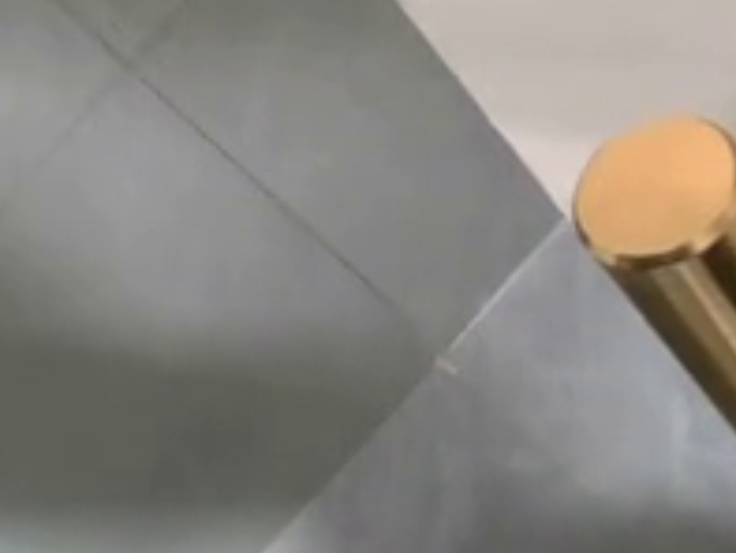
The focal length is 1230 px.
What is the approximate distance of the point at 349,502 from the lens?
3.689 feet

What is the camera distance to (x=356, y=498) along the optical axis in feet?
3.676

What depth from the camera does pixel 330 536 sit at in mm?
1126

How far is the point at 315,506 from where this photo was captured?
112.8cm

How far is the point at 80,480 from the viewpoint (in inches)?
38.00
